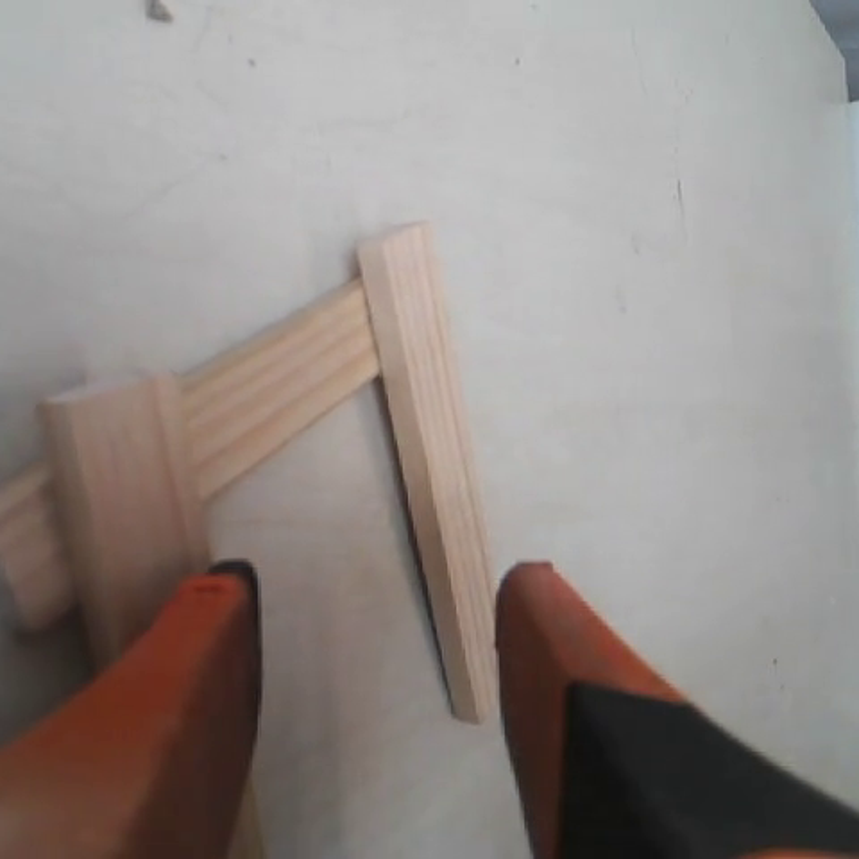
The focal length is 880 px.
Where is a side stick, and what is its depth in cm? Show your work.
Pixel: (433, 466)
Edges: (390, 230), (490, 714)
Apparent span = sqrt((490 - 390)^2 + (714 - 230)^2) = 494 px
Real span ≈ 10.8 cm
Distance = focal length * real span / apparent span = 880 * 10.8 / 494 = 19.2 cm
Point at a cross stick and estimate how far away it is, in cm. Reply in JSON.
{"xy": [276, 385], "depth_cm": 15.7}
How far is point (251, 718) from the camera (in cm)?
11.1
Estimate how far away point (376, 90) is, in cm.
19.4
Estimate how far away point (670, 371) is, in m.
0.336
